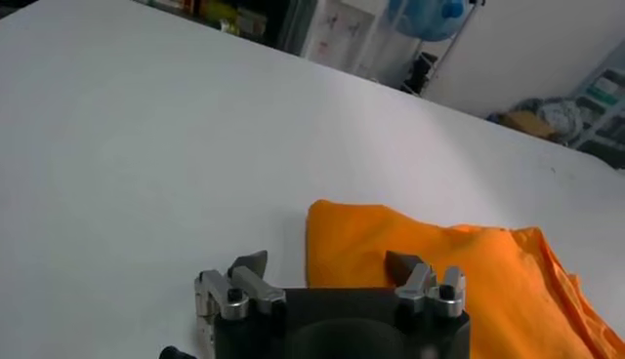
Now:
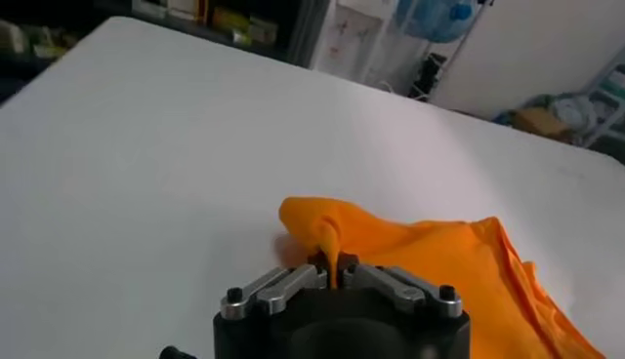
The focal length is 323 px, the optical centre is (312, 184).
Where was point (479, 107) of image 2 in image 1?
[468, 109]
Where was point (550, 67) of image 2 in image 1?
[539, 71]
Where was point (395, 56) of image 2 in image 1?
[387, 53]
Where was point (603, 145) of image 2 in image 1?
[590, 150]
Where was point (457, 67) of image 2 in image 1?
[448, 67]
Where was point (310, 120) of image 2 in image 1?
[286, 105]
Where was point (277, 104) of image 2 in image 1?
[251, 87]
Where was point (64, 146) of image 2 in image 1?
out of view
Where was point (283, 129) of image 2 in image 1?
[255, 112]
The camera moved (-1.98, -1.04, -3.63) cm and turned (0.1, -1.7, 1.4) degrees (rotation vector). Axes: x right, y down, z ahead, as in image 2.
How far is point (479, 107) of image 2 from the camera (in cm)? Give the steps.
Match in image 1: (468, 109)
Lens distortion: small
Corrected for the turn = (468, 109) rotated by (-0.1, 1.7, -1.4) degrees = (478, 105)
Parallax in y = 105 - 107 = -2 px, too small to triangulate
Estimated depth: about 224.8 cm
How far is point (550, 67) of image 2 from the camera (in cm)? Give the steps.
Match in image 1: (539, 71)
Lens distortion: small
Corrected for the turn = (539, 71) rotated by (-0.1, 1.7, -1.4) degrees = (551, 63)
Parallax in y = 63 - 67 = -4 px, too small to triangulate
Estimated depth: about 210.8 cm
